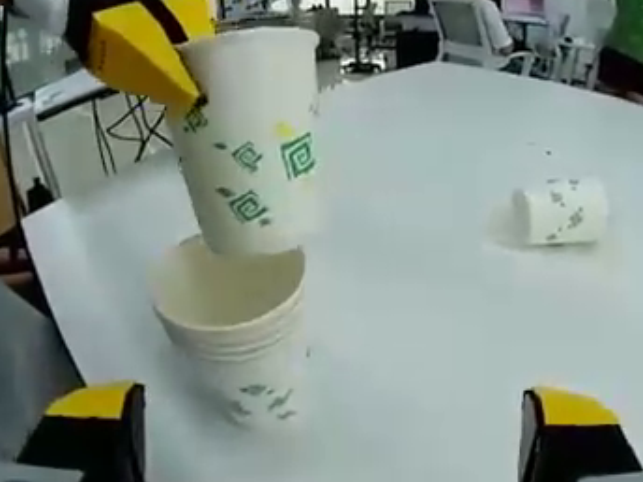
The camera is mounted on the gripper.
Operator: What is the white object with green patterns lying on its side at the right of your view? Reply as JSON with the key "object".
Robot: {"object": "paper cup"}
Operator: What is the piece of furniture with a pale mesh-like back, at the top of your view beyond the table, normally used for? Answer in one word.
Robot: Sitting
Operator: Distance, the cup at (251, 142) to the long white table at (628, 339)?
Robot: Approx. 0.294 m
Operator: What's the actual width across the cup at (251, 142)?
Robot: Approx. 0.053 m
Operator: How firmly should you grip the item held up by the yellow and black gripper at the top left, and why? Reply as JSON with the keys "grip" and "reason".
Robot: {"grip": "gentle", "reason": "its thin wall can be crushed easily"}
